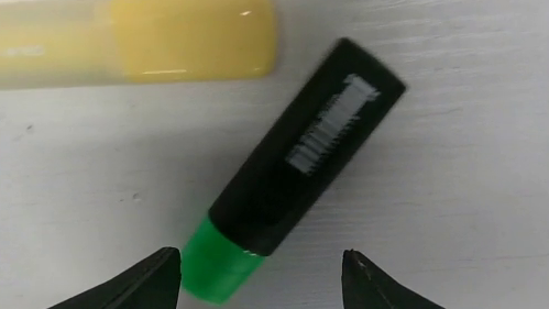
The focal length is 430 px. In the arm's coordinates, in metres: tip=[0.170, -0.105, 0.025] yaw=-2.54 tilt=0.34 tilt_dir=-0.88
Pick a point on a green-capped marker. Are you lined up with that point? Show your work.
Green-capped marker: at (299, 156)
Spot straight below the gripper: (259, 255)
Gap right in the image ≈ 0.014 m
Gap up in the image ≈ 0.036 m
Image right, in the arm's axes = (cos(yaw), sin(yaw)) = (cos(-2.54), sin(-2.54)) = (-0.824, -0.566)
Image up, in the arm's axes = (-sin(yaw), cos(yaw)) = (0.566, -0.824)
Move = gap right × image right + gap up × image up = 0.014 × (-0.824, -0.566) + 0.036 × (0.566, -0.824) = (0.009, -0.038) m
Target = tip + move = (0.170, -0.105) + (0.009, -0.038) = (0.179, -0.143) m
Length of the move = √(0.009² + (-0.038)²) = 0.039 m
Lined up (within 0.02 m)? 0.039 ≥ 0.02, so no
